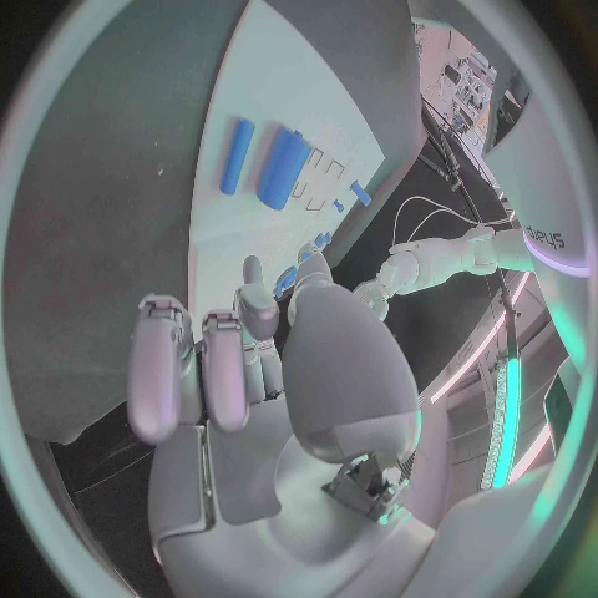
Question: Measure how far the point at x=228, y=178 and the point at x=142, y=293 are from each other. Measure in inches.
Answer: Around 5.2 inches, point to point.

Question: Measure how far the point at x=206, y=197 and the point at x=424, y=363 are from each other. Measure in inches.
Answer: Around 49.0 inches, point to point.

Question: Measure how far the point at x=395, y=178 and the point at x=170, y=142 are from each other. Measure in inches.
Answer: Around 26.3 inches, point to point.

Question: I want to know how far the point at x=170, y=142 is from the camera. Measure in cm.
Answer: Its depth is about 7.6 centimeters.

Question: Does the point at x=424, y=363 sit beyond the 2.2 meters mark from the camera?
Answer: No.

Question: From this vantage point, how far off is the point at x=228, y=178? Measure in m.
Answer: 0.115 meters from the camera.

